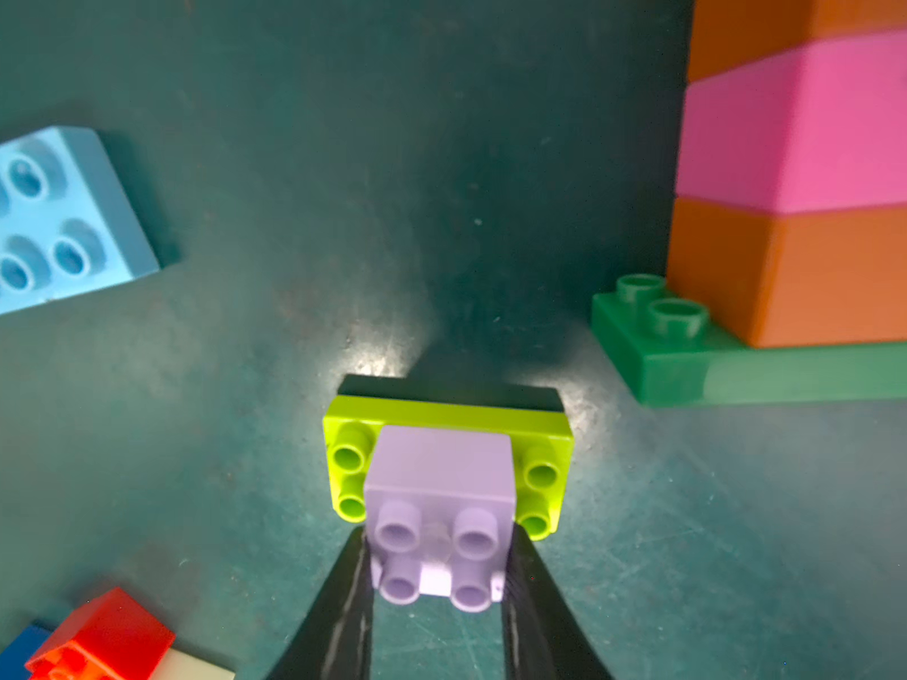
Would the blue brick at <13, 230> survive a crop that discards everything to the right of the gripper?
yes
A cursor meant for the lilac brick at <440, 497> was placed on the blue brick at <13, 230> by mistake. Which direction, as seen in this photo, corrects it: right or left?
right
